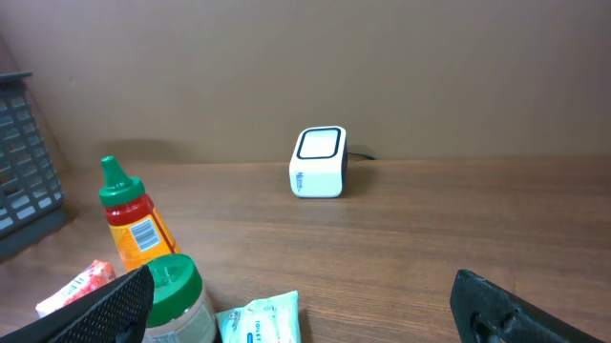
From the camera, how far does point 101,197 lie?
0.967 ft

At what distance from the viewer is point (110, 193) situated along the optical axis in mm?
291

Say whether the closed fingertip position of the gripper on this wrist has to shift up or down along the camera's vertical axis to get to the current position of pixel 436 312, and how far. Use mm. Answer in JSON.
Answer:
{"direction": "down", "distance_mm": 99}

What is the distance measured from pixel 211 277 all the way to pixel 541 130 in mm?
573

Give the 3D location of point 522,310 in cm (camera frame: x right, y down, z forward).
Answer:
(4.8, 3.1, 6.7)

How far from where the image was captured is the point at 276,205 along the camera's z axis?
527 mm

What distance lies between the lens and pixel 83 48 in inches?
28.83

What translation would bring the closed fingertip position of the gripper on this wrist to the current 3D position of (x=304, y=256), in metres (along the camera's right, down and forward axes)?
(0.002, 0.075, 0.299)

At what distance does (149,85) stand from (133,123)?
0.131 metres

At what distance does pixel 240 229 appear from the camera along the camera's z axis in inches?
18.75

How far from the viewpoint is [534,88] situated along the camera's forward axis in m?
0.494

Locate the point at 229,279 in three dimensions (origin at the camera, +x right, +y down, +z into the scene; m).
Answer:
(-0.089, 0.134, 0.377)

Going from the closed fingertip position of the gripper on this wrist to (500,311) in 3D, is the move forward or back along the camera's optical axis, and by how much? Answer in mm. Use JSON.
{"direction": "back", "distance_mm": 23}

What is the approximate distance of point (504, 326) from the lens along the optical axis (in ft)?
0.232

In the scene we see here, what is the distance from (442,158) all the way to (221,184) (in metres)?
0.439

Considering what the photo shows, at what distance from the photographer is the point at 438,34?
50.0cm

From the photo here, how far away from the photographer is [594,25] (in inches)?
17.25

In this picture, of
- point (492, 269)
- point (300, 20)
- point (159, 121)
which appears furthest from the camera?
point (159, 121)

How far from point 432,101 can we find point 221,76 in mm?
426

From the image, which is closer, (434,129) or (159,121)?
(434,129)

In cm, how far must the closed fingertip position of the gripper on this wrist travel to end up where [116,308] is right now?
5.0

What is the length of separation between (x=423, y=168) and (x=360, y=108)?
0.162 metres

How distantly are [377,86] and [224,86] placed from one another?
1.051ft

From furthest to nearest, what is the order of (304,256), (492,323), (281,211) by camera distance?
(281,211) → (304,256) → (492,323)

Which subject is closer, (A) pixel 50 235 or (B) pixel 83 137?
(A) pixel 50 235

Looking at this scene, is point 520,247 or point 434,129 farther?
point 434,129

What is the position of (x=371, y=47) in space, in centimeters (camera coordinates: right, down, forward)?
(12.1, -21.6, 54.0)
